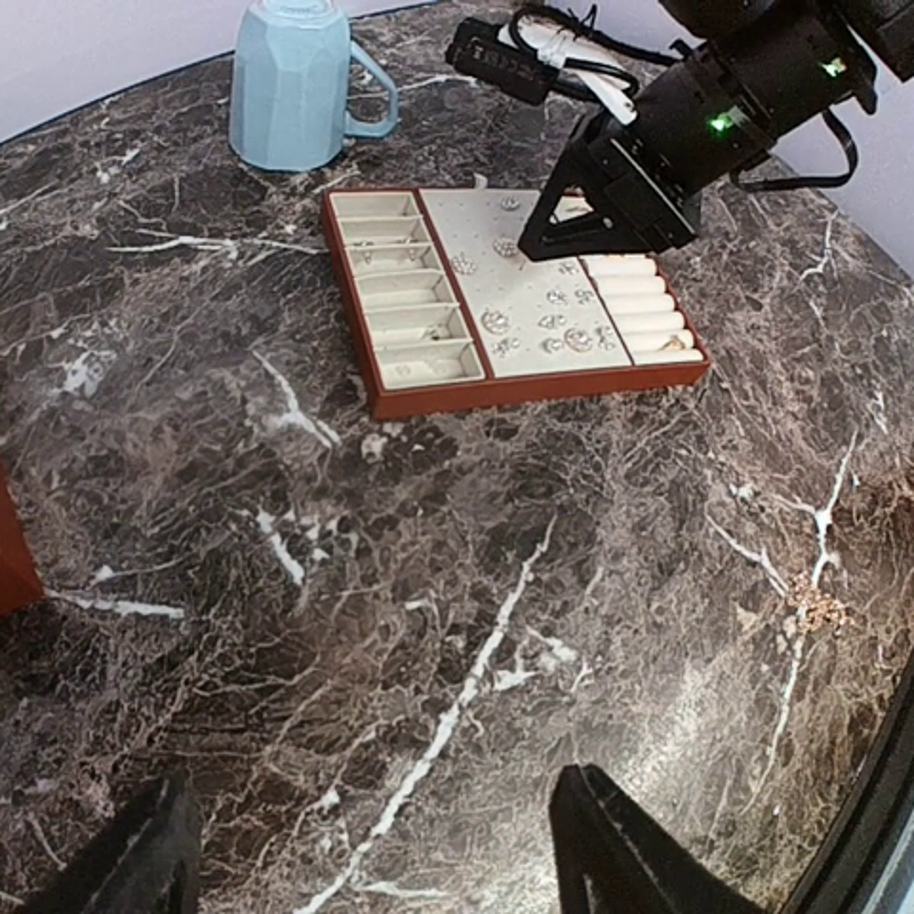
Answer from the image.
Say the move that gets the fingers lined up with the box located at (465, 324). Use a full sentence. To aim the arm at the box located at (465, 324), jog it 5.1 cm right and 1.4 cm up.
Project the fingertip-to-box located at (465, 324) vector onto the approach axis: how long is it? Use a full sentence. For the fingertips to be even with the box located at (465, 324), the arm must advance 28.0 cm.
